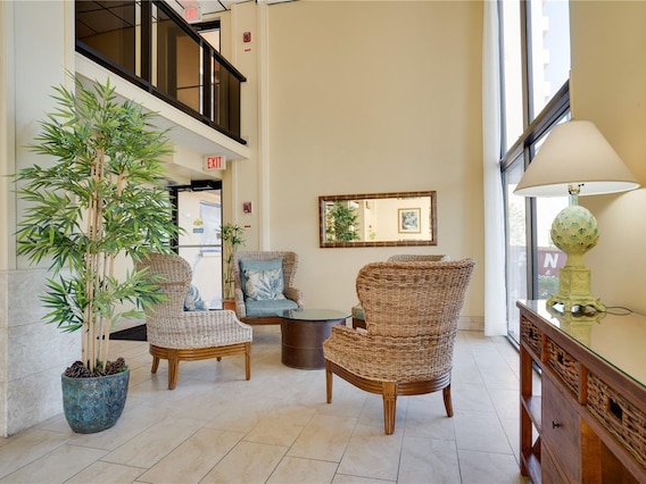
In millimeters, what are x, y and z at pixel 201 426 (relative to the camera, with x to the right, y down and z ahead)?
(-752, 1151, 2349)

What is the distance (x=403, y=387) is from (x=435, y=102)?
411 cm

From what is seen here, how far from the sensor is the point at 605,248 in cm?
178

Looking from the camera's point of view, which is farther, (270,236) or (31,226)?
(270,236)

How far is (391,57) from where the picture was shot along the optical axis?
5247 mm

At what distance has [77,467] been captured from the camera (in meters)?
1.93

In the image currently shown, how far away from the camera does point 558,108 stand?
101 inches

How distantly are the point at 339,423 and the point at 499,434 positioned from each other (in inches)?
38.0

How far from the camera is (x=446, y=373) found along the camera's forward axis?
2.36 meters

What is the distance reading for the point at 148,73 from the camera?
3.79 m

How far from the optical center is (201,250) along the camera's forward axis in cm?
625

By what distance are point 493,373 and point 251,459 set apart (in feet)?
7.47

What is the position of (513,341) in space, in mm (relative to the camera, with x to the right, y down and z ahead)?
(2135, 1113, 4121)

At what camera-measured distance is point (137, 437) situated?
87.5 inches

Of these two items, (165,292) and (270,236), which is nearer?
(165,292)

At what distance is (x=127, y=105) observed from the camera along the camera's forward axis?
236cm

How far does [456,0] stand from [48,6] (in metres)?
4.67

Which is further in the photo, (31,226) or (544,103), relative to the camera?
(544,103)

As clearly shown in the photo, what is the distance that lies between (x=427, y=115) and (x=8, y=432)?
521 cm

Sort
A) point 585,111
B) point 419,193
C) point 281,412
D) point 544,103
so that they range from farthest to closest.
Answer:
point 419,193 → point 544,103 → point 281,412 → point 585,111

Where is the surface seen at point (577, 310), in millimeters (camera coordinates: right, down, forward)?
(1035, 279, 1490)

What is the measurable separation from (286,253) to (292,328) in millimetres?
1602

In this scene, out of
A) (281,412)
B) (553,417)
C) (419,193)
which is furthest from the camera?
(419,193)
